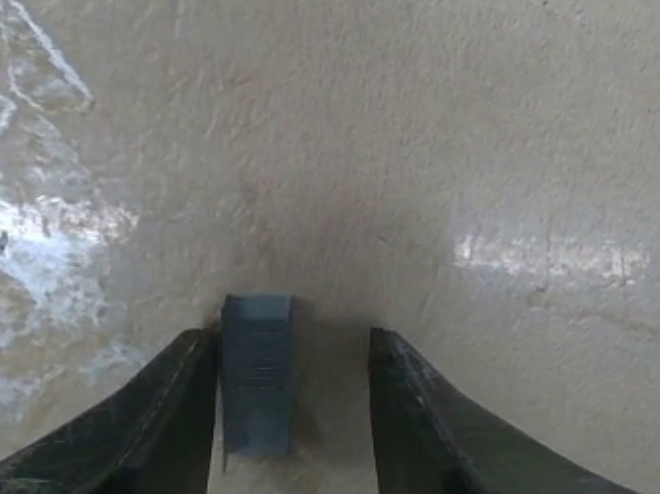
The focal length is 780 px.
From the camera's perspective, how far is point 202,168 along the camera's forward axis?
0.142m

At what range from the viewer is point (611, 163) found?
0.142 metres

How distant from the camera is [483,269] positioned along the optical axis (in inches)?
5.81

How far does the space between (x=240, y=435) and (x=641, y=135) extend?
95 mm

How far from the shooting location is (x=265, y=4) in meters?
0.133

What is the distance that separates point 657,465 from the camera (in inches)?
6.32

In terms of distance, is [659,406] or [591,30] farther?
[659,406]

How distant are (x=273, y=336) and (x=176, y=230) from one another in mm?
28

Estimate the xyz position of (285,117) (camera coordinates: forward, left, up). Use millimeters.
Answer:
(139, 8, 23)

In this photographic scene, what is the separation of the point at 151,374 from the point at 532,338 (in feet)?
0.246

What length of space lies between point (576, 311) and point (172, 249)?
0.255 ft

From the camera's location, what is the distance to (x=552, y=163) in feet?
0.464

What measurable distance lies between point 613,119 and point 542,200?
19 millimetres

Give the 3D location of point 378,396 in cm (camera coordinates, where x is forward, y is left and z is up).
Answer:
(12.5, -0.8, -2.4)

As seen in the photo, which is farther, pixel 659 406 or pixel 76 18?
pixel 659 406

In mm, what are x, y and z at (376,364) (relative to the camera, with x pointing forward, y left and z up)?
(129, -8, -19)

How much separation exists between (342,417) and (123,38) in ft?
0.275

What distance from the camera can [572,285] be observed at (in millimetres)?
149

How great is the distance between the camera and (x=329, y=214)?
0.144 meters

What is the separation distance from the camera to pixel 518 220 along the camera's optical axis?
14.5 cm
